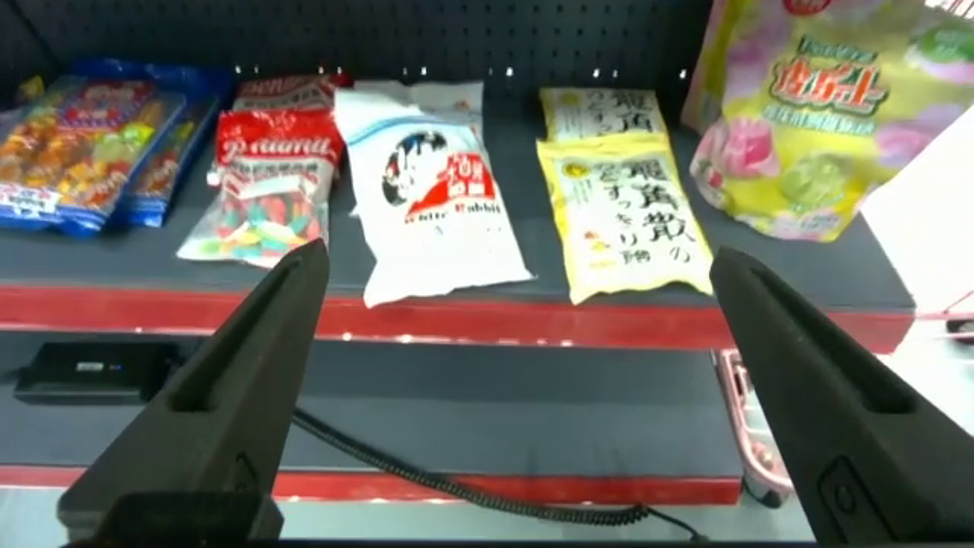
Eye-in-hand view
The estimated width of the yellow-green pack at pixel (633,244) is 103mm.
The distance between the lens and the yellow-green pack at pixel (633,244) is 358mm.
